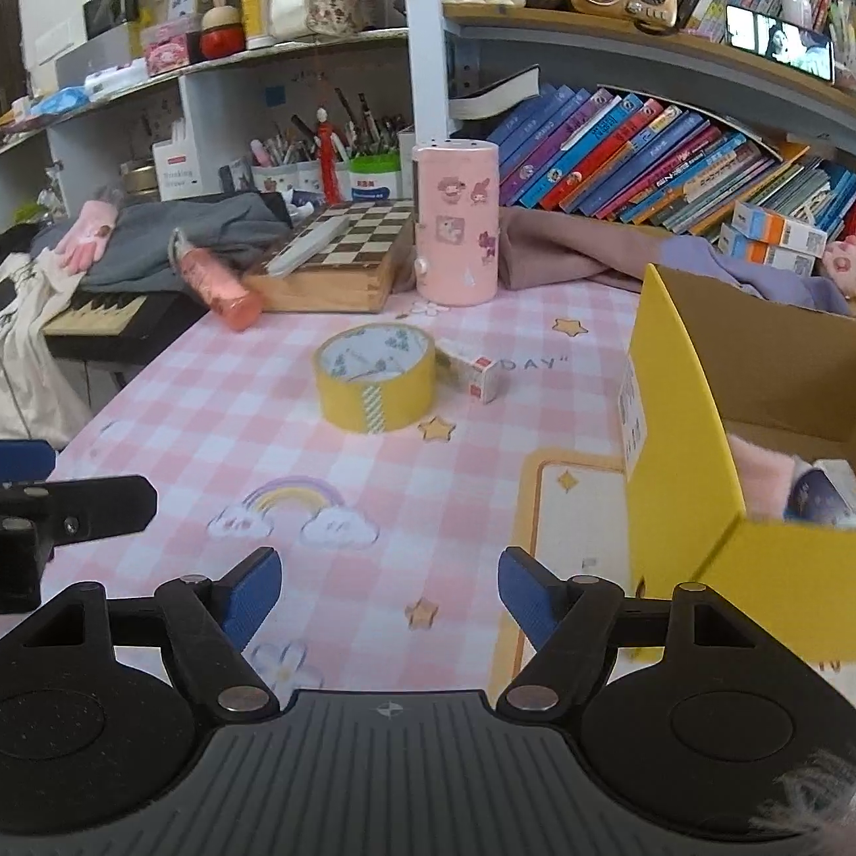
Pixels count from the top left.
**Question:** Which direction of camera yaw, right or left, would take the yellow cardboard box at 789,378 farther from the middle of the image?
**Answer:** Left.

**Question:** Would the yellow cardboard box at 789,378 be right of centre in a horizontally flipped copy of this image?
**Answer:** No.

